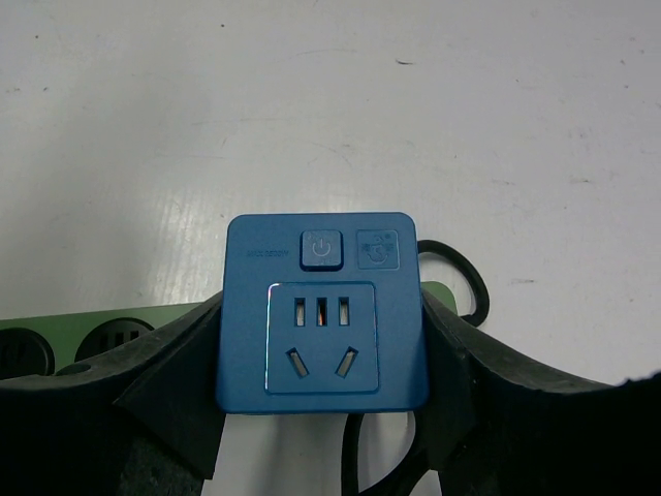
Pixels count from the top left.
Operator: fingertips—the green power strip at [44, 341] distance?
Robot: 11.8 centimetres
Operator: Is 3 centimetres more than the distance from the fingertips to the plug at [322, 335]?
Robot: Nope
